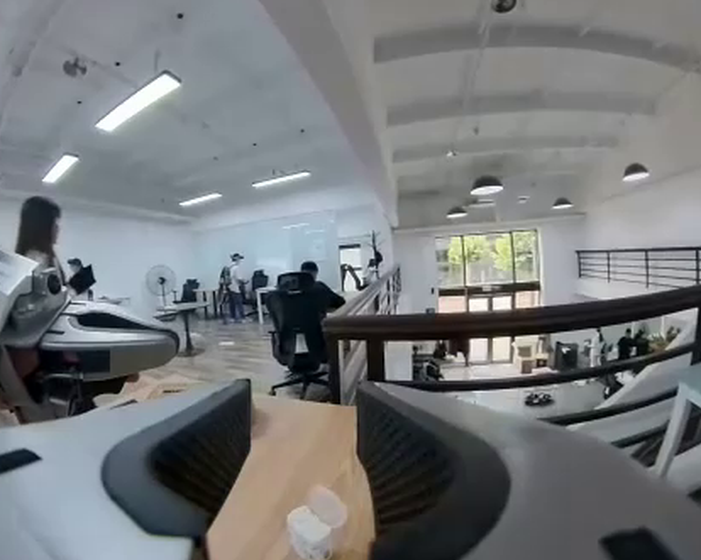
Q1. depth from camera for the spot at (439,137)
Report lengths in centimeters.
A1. Estimated at 483.7 cm.

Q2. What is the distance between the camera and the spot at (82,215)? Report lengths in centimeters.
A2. Around 378.6 cm.

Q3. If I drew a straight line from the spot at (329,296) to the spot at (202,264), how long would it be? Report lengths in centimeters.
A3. Approximately 585.4 cm.

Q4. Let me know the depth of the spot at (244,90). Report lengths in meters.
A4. Around 2.953 m.

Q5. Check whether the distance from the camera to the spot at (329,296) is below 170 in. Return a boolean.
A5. True

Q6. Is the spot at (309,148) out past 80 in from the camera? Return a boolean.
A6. True

